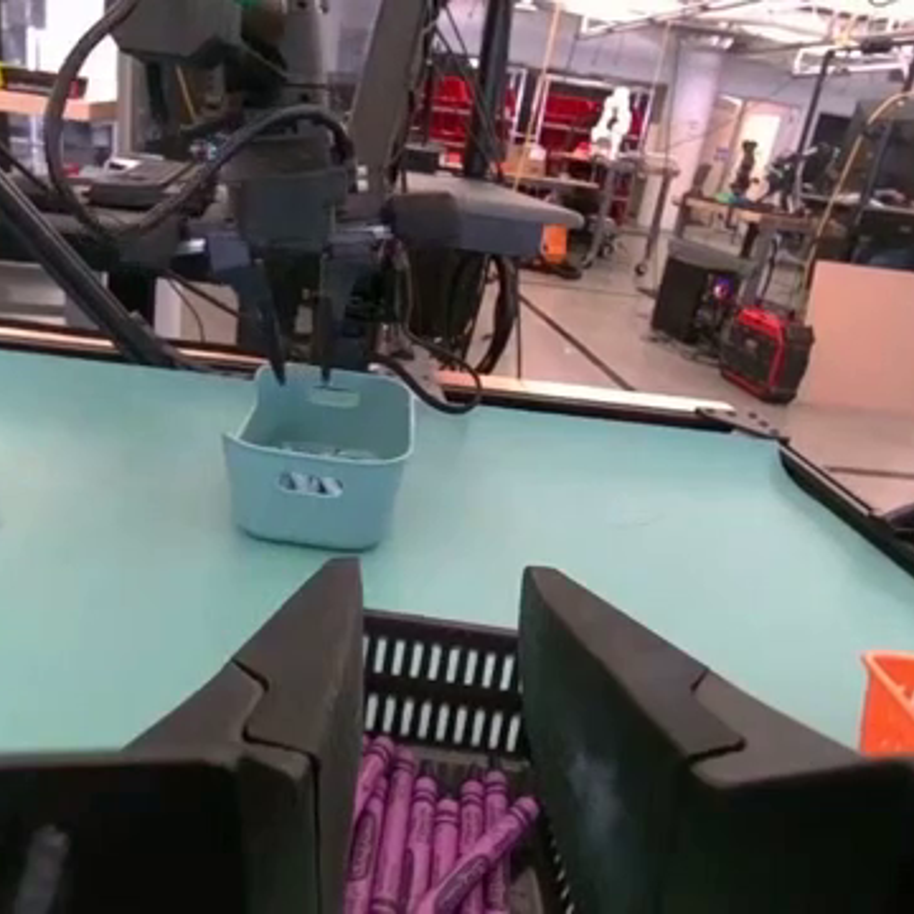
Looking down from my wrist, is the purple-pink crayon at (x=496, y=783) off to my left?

no

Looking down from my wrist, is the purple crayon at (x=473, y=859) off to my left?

no

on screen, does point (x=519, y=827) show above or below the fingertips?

below

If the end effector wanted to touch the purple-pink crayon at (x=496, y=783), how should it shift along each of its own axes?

right: 1.3 inches; down: 6.2 inches; forward: 5.6 inches

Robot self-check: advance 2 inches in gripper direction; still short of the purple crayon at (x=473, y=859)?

yes

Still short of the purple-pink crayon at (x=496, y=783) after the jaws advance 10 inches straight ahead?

no

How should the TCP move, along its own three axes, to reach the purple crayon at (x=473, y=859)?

right: 0.8 inches; down: 6.0 inches; forward: 4.0 inches

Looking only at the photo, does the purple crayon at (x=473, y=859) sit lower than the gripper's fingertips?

yes

